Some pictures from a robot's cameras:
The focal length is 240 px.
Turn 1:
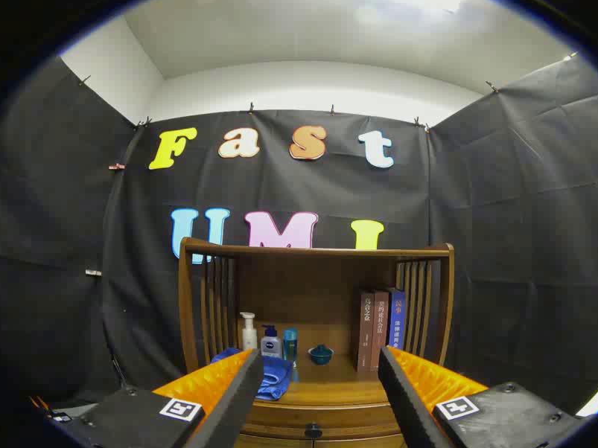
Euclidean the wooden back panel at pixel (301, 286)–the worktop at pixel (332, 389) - 37.9 cm.
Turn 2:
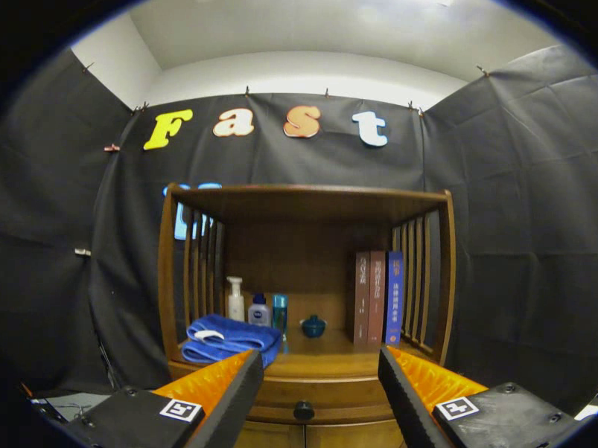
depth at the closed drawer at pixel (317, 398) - 31.9 cm.
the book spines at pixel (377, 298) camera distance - 53.5 cm.
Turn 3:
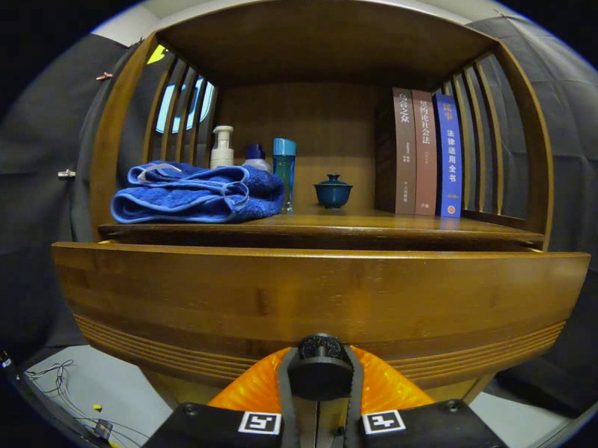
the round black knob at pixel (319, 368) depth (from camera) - 9.6 cm.
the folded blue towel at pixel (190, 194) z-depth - 21.7 cm.
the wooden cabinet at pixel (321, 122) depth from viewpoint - 51.1 cm.
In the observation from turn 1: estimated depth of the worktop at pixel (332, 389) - 43.7 cm.
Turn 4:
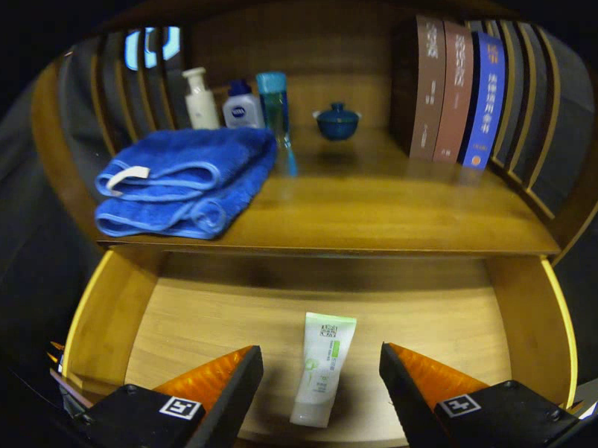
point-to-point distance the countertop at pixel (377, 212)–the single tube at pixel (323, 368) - 17.9 cm.
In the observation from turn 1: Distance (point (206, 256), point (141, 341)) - 100.3 cm.
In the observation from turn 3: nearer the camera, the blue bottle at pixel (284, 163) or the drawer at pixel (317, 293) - The drawer.
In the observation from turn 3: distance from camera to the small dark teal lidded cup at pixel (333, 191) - 42.0 cm.
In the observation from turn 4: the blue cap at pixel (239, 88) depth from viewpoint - 30.4 cm.
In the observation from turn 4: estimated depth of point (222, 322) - 25.7 cm.
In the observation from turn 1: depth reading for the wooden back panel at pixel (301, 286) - 74.4 cm.
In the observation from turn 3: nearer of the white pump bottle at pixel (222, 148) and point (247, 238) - Point (247, 238).
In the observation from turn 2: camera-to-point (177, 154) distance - 117.3 cm.
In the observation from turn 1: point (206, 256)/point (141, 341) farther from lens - Point (141, 341).
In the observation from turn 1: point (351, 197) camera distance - 117.8 cm.
